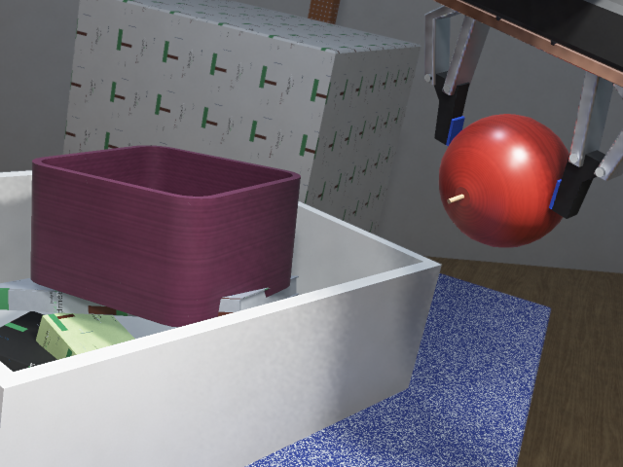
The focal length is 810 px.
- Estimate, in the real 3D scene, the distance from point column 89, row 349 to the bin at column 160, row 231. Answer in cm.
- about 11.0 cm
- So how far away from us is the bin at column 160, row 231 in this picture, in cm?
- about 52.7 cm
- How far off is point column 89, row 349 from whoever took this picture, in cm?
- about 56.9 cm
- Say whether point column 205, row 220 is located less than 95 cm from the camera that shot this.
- yes
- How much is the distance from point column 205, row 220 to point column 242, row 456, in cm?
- about 16.7 cm
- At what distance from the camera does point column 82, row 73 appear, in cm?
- about 159.6 cm
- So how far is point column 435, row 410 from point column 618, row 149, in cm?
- about 38.0 cm
